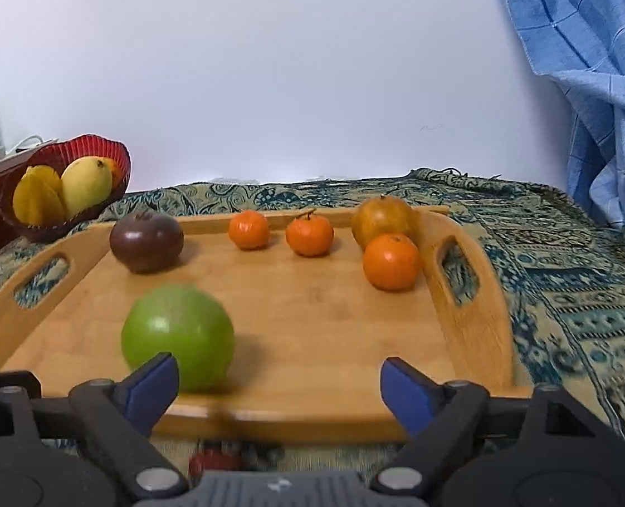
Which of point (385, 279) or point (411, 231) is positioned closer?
point (385, 279)

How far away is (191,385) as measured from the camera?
188mm

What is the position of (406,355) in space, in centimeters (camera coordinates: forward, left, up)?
(23.0, -5.5, -5.9)

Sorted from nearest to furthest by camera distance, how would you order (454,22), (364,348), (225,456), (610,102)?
(225,456)
(364,348)
(610,102)
(454,22)

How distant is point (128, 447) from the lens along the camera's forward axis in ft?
0.203

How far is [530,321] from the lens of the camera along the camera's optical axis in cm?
25.6

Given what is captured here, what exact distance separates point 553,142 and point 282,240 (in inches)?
23.17

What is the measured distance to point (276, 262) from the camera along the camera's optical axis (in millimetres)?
341

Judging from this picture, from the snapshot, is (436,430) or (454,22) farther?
(454,22)

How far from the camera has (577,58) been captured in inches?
20.09

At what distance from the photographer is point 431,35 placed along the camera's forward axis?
0.608 metres

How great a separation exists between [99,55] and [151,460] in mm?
809

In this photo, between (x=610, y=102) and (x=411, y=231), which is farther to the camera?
(x=610, y=102)

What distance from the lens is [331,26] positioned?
616 mm

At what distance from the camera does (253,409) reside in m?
0.177

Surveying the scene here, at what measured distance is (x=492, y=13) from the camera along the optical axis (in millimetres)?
578

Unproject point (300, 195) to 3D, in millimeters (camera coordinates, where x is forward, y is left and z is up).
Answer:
(538, 15, 76)

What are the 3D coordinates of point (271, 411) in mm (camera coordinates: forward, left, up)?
(176, 18, -71)

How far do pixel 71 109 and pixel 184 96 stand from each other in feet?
0.824

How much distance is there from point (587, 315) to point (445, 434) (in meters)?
0.259

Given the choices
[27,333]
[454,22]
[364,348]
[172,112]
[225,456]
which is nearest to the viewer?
[225,456]

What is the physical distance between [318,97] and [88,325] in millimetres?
537

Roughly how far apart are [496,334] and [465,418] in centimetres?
14.3
